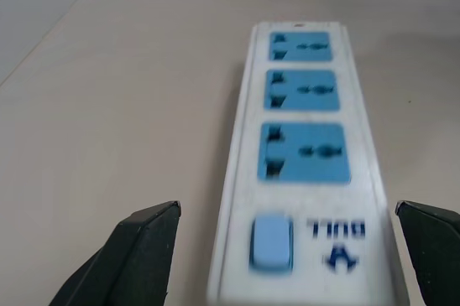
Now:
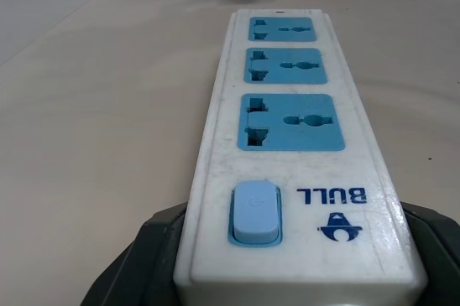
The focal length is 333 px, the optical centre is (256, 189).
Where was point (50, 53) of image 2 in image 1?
[51, 47]
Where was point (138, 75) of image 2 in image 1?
[146, 72]
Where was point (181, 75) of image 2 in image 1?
[188, 72]
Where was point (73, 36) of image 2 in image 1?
[70, 26]
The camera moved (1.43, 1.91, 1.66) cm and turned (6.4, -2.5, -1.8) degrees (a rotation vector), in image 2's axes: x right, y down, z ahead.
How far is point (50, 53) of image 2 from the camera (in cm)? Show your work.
Same point in image 1: (51, 47)
Lens distortion: too large to triangulate
Depth: about 24.1 cm
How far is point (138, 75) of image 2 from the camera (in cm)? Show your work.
Same point in image 1: (146, 72)
Lens distortion: small
With the camera's turn undone = (146, 72) rotated by (-6.4, 2.5, 1.8) degrees = (168, 111)
Disparity in y = 111 - 75 = 36 px
Pixels from centre = 111 - 189 = -78 px
Depth = (focal length * move down - pixels from centre * move ahead) / disparity = (333 * 1.91 - (-78) * 1.66) / 36 = (636.03 - (-129.48)) / 36 = 765.51 / 36 = 21.3 cm
